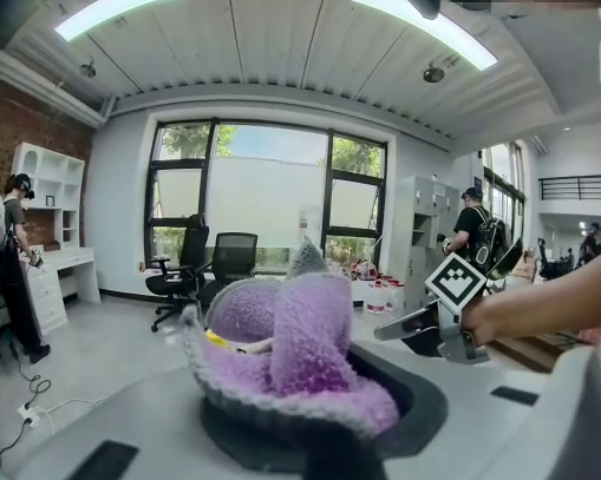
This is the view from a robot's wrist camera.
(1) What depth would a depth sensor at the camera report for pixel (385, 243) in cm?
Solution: 256 cm
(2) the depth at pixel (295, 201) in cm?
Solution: 259 cm
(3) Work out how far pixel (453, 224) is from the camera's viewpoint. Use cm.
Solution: 205 cm
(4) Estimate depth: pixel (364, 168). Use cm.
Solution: 266 cm
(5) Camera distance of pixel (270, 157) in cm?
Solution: 251 cm
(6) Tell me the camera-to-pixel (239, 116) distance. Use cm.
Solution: 229 cm
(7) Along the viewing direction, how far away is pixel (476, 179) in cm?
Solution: 261 cm
